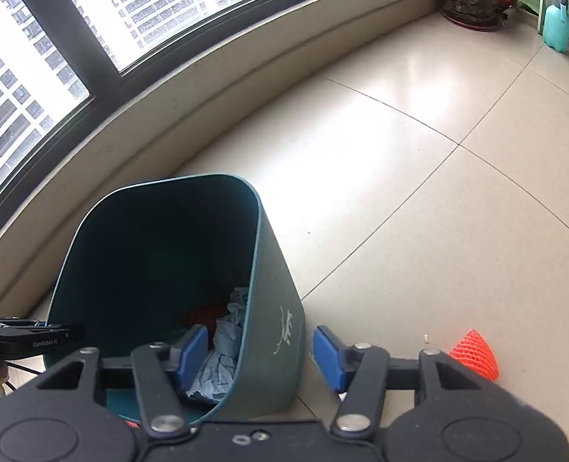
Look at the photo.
Depth to the spot at pixel (126,450), please. Give it in inches. The estimated depth of the spot at pixel (126,450) from the camera is 1.6 in.
Please report the distance between the lens and the spot at pixel (149,18). Give it in inches. The spot at pixel (149,18) appears at a camera distance of 23.9 in.
Depth of the spot at pixel (267,168) minus depth of the spot at pixel (504,271)? Give it in inches. The depth of the spot at pixel (267,168) minus the depth of the spot at pixel (504,271) comes out to 9.1 in.
How far away does the spot at pixel (382,313) sit from the point where this was shot? Give it in inches. Relative to the camera, the spot at pixel (382,313) sits at a depth of 18.4 in.
Let me know the depth of the spot at pixel (336,297). Give it in inches. The depth of the spot at pixel (336,297) is 19.6 in.
